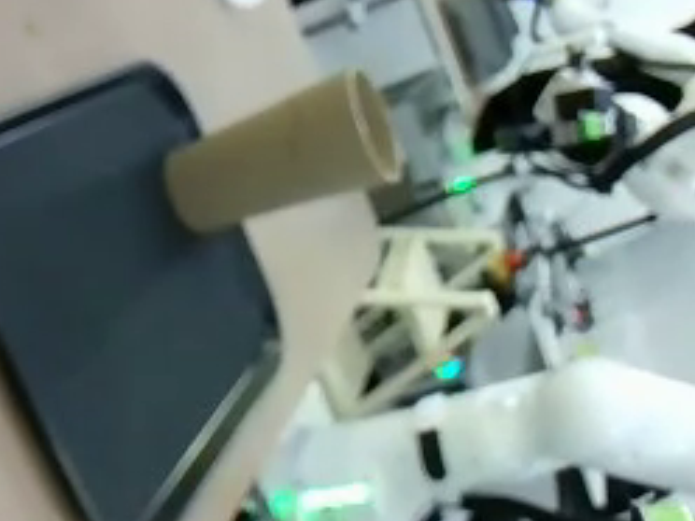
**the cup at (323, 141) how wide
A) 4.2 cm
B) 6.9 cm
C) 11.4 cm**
B

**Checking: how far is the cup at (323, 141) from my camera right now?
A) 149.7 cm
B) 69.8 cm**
B

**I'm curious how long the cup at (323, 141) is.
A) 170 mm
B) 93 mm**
A

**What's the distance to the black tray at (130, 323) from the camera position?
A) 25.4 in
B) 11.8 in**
A

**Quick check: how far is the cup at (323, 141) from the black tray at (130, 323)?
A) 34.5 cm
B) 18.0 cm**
B

